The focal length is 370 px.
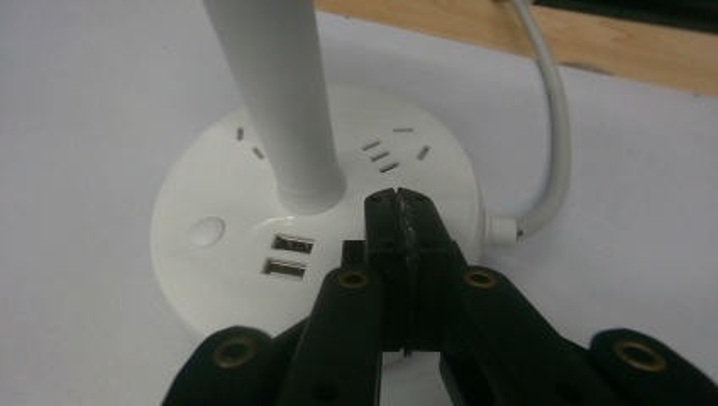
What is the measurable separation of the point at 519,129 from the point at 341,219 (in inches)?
4.42

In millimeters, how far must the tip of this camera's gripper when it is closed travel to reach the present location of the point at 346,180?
26

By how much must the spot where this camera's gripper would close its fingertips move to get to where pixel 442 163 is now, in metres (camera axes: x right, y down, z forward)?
(0.022, -0.021, 0.021)

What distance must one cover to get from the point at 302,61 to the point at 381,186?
56 mm

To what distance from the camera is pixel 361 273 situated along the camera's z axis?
7.3cm

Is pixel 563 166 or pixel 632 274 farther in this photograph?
pixel 563 166

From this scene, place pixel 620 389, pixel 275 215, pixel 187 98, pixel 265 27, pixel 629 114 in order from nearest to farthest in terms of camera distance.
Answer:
pixel 620 389 → pixel 265 27 → pixel 275 215 → pixel 629 114 → pixel 187 98

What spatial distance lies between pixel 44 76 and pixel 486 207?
28.0cm

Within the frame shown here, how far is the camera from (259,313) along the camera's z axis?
0.107 m

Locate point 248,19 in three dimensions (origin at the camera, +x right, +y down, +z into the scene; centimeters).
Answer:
(-2.2, -3.6, 7.2)

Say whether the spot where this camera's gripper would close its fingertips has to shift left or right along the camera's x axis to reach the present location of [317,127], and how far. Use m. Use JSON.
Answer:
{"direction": "left", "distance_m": 0.020}

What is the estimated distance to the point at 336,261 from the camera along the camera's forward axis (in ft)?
0.368

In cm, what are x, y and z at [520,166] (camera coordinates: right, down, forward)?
(7.4, -1.6, 16.8)

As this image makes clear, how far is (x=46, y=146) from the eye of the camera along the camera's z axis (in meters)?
0.197

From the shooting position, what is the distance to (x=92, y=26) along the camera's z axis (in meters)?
0.268

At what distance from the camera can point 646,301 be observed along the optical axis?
5.10 inches

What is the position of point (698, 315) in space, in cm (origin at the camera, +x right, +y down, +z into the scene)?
(11.6, 3.9, 12.5)

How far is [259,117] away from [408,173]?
5.8 centimetres

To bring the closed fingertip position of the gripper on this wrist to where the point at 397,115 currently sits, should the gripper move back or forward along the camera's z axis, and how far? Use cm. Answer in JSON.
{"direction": "forward", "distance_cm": 3.7}

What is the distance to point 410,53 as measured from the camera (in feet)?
0.729

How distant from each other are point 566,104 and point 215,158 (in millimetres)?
168

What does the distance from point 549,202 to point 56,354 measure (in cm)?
19.4

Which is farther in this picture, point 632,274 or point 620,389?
point 632,274

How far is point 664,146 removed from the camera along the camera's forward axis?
0.557 ft

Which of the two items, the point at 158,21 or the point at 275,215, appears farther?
the point at 158,21

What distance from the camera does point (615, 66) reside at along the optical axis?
0.235 m

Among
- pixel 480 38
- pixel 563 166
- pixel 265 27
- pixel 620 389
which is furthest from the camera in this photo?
pixel 480 38
